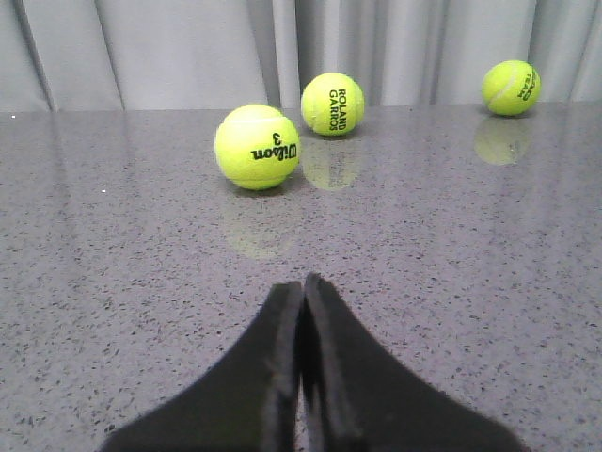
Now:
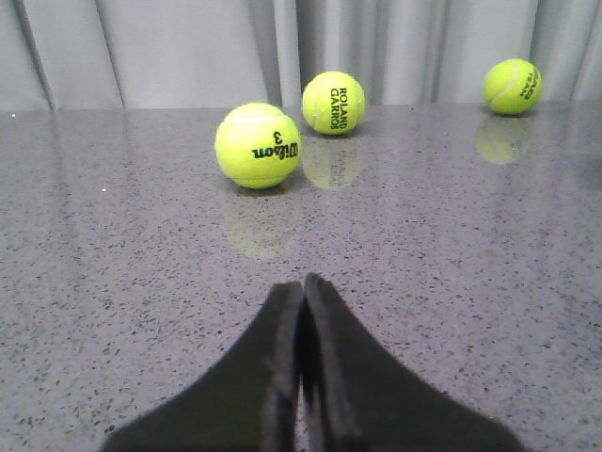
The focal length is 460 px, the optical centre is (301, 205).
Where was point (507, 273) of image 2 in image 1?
[504, 273]
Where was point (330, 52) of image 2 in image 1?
[329, 53]
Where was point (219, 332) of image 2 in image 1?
[218, 333]
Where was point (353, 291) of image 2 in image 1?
[351, 291]
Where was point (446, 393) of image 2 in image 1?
[443, 392]
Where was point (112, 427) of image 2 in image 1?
[112, 427]
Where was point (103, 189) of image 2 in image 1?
[103, 190]
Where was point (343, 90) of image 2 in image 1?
[342, 92]
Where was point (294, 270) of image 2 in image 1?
[293, 271]
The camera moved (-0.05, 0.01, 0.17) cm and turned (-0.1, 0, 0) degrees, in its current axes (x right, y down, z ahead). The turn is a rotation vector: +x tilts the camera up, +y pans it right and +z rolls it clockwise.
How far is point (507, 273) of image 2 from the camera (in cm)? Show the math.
Match in image 1: (504, 273)
Lens distortion: small
Corrected for the turn = (504, 273) rotated by (0.1, 0, 0) degrees = (504, 272)
Shift in x = 504 - 507 = -3 px, too small to triangulate
Depth ≈ 26.7 cm
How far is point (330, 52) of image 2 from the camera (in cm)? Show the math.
Match in image 1: (329, 53)
Lens distortion: small
Corrected for the turn = (329, 53) rotated by (0.1, 0, 0) degrees = (329, 52)
Shift in x = 329 - 330 = -1 px, too small to triangulate
Depth ≈ 61.8 cm
